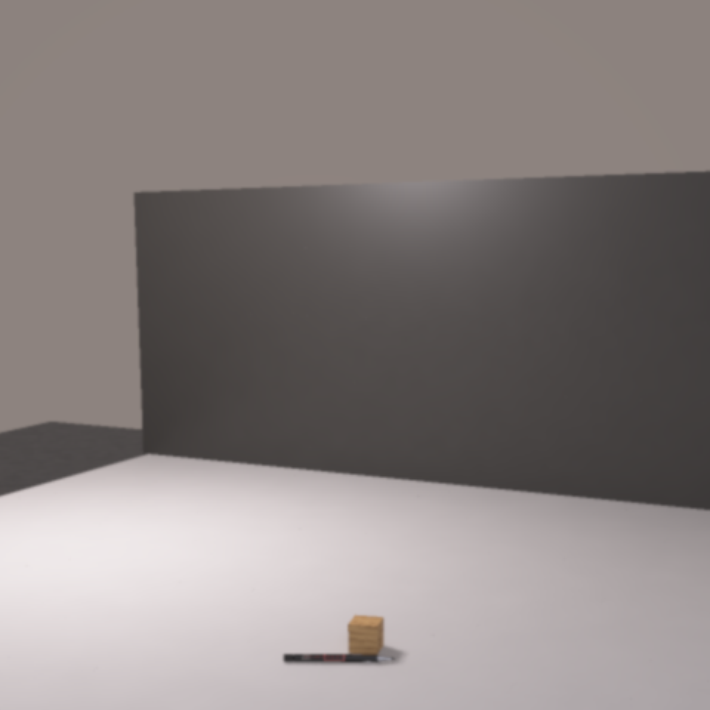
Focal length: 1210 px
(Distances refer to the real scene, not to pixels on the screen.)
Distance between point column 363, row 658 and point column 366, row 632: 3 centimetres
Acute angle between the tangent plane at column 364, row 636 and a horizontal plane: 90 deg
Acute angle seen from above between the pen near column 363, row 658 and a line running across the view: 3 deg
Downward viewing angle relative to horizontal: 6 deg
